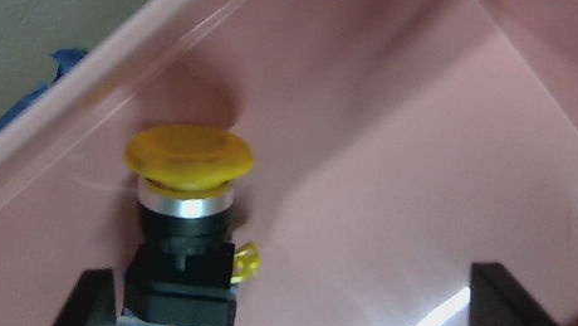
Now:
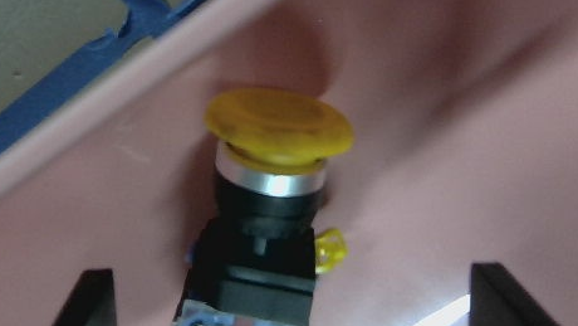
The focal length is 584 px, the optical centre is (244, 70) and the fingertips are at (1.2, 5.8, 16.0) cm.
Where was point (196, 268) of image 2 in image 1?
[127, 288]
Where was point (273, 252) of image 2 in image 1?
[191, 267]
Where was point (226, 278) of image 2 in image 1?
[152, 293]
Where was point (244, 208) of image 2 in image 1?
[162, 231]
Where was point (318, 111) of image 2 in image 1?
[222, 141]
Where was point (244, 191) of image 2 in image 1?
[161, 217]
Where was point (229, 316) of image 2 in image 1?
out of view
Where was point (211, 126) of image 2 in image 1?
[128, 163]
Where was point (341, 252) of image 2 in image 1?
[255, 262]
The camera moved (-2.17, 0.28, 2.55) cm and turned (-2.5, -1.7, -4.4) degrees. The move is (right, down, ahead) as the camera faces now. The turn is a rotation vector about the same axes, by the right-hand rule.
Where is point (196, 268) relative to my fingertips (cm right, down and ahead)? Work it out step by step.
In image 1: (127, 288)
Lens distortion: small
With the camera's turn undone = (127, 288) rotated by (2.5, 1.7, 4.4) degrees = (131, 250)
Parallax in x = 131 - 196 = -65 px
Pixels from centre = 131 - 244 = -113 px
Depth = (focal length * move right - pixels from centre * move ahead) / parallax = (584 * (-2.17) - (-113) * 2.55) / (-65) = (-1267.28 - (-288.15)) / (-65) = -979.13 / (-65) = 15.1 cm
Right of the camera = (x - centre x) * depth / focal length = (196 - 244) * 15.1 / 584 = -1.2 cm
Down from the camera = (y - centre y) * depth / focal length = (268 - 70) * 15.1 / 584 = 5.1 cm
From the fingertips = (right, down, depth) - fingertips = (-1.2, 5.1, 15.1) - (1.2, 5.8, 16.0) = (-2.4, -0.7, -0.9) cm
Between the fingers? maybe
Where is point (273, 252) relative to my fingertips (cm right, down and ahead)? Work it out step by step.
In image 1: (191, 267)
Lens distortion: small
With the camera's turn undone = (191, 267) rotated by (2.5, 1.7, 4.4) degrees = (195, 235)
Parallax in x = 195 - 273 = -78 px
Pixels from centre = 195 - 244 = -49 px
Depth = (focal length * move right - pixels from centre * move ahead) / parallax = (584 * (-2.17) - (-49) * 2.55) / (-78) = (-1267.28 - (-124.95)) / (-78) = -1142.33 / (-78) = 14.6 cm
Right of the camera = (x - centre x) * depth / focal length = (273 - 244) * 14.6 / 584 = 0.7 cm
Down from the camera = (y - centre y) * depth / focal length = (252 - 70) * 14.6 / 584 = 4.5 cm
From the fingertips = (right, down, depth) - fingertips = (0.7, 4.5, 14.6) - (1.2, 5.8, 16.0) = (-0.5, -1.3, -1.4) cm
Between the fingers? maybe
